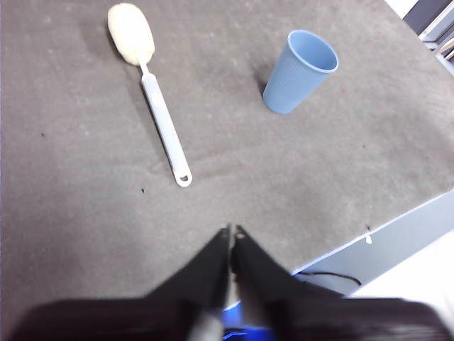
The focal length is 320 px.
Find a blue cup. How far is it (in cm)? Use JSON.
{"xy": [300, 67], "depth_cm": 44.1}
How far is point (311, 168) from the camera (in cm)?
48.7
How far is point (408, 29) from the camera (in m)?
0.94
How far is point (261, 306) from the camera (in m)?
0.08
